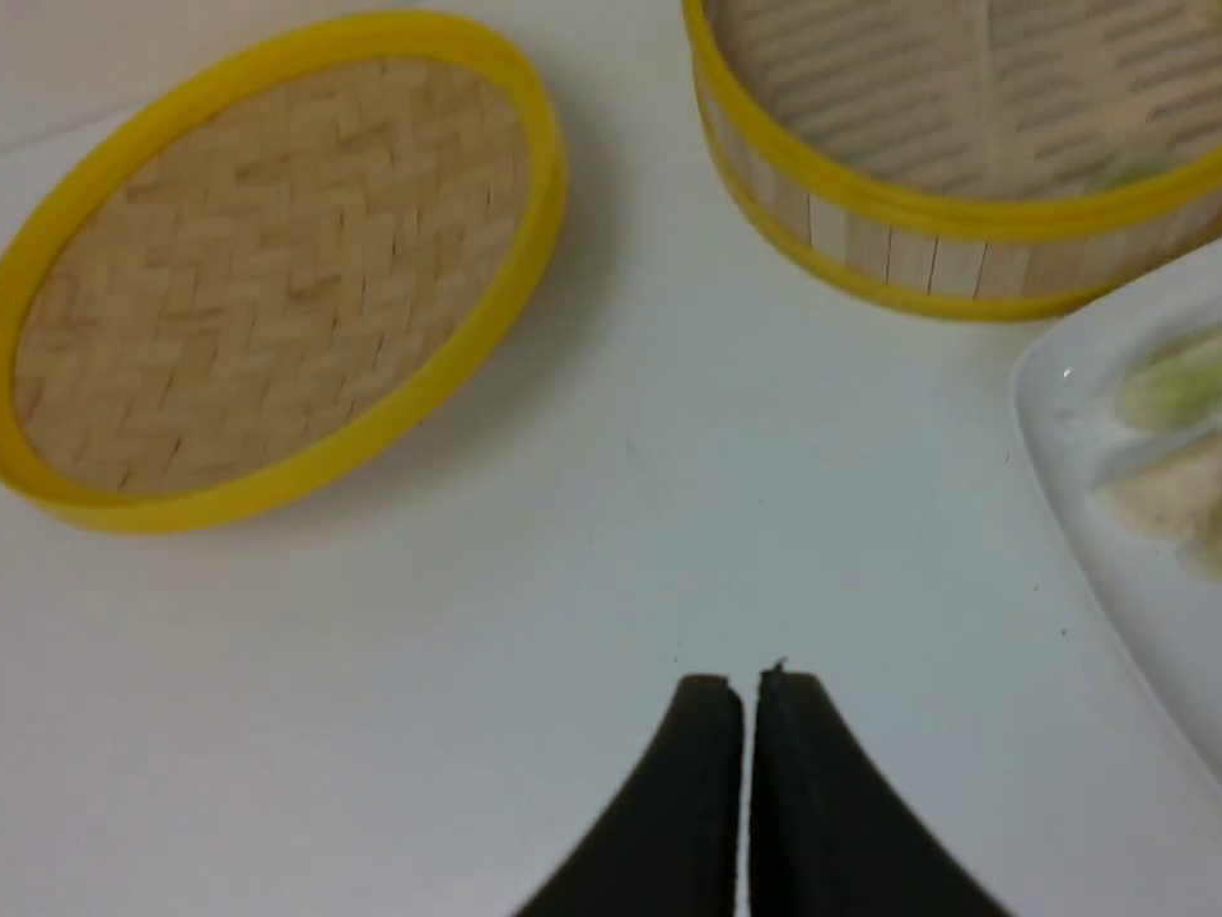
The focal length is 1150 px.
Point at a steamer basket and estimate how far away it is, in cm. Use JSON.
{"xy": [924, 122], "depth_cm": 46.5}
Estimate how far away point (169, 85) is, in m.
0.548
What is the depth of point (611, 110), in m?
0.524
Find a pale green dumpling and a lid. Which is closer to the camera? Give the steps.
Pale green dumpling: at (1207, 367), depth ~ 42.7 cm
Lid: at (262, 282), depth ~ 48.4 cm
Comparison: 42.7 < 48.4
Closer: pale green dumpling
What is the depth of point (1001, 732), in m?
0.408
